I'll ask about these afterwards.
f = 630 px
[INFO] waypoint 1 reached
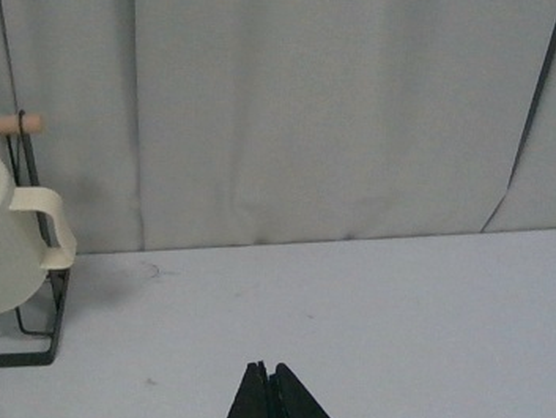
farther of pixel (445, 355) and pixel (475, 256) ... pixel (475, 256)
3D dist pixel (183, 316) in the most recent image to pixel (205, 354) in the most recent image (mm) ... 49
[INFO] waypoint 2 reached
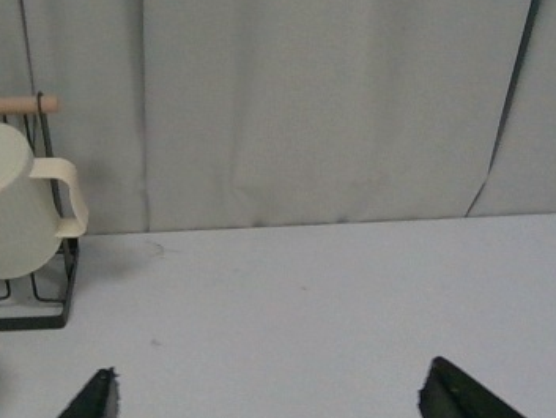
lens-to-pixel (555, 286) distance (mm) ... 584
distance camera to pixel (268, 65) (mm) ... 539
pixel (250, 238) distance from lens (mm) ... 628
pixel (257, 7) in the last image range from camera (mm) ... 509
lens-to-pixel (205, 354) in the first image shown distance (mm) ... 476
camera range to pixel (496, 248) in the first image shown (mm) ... 625
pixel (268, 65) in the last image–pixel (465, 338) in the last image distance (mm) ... 273
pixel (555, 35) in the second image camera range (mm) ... 566
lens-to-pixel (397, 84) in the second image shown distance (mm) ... 572
